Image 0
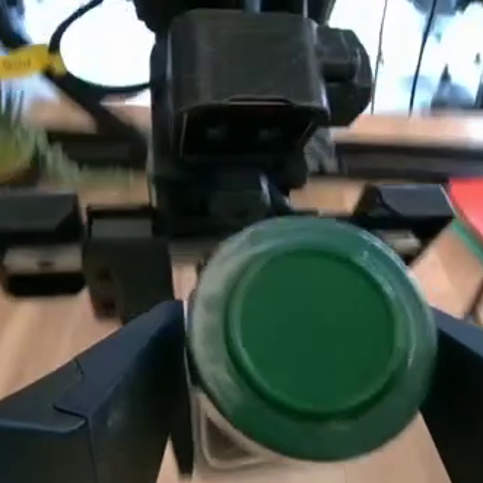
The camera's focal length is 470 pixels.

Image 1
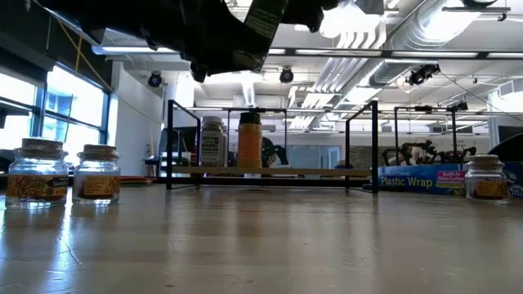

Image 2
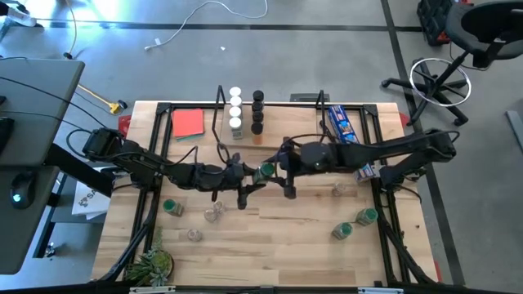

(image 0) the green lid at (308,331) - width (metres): 0.043
